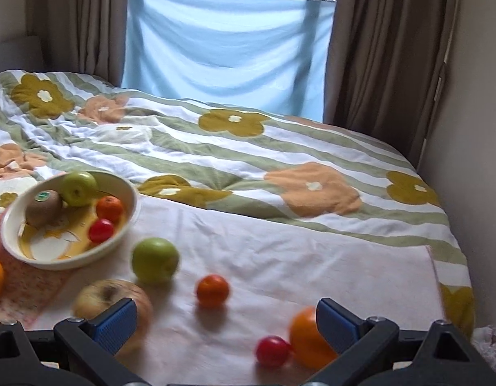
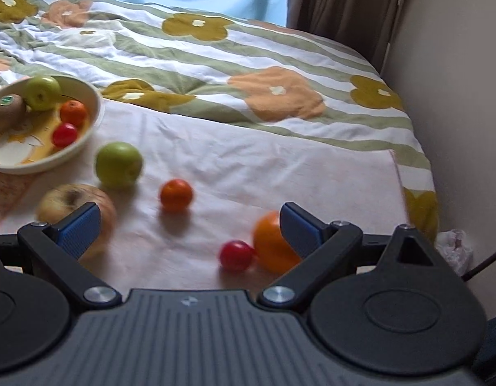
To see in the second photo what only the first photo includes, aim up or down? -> Up
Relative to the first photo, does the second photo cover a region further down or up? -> Down
